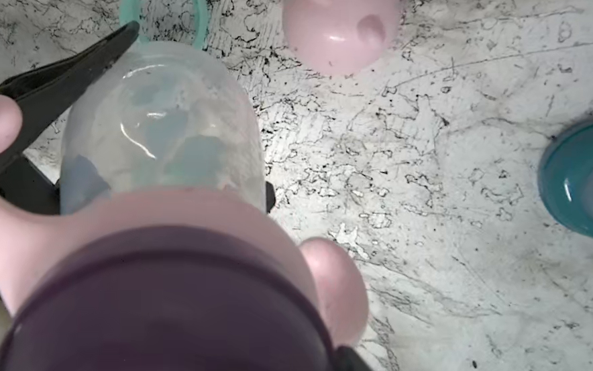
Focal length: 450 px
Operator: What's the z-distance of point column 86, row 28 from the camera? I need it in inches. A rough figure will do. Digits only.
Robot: 12
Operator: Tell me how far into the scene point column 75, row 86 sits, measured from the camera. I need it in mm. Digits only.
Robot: 152
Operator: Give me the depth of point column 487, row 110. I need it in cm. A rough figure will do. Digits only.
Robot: 31
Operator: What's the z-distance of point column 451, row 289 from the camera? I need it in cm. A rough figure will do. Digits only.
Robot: 36
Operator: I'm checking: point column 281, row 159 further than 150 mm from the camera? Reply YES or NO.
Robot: YES
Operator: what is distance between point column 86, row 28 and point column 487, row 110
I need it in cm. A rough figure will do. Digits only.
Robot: 28
